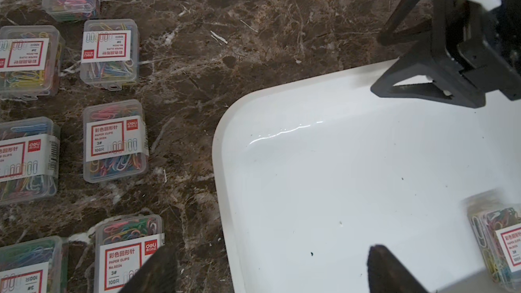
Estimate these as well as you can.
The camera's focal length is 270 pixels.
What is the separation between the fingertips and the label at pixel <12, 291>?
Answer:
roughly 23.5 cm
How far ahead of the fingertips, in the direction they point, is the large shallow white plastic tray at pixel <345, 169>?
Answer:
roughly 16.8 cm
what's the side-to-side gap from the fingers to the large shallow white plastic tray
Answer:
right 8.2 cm
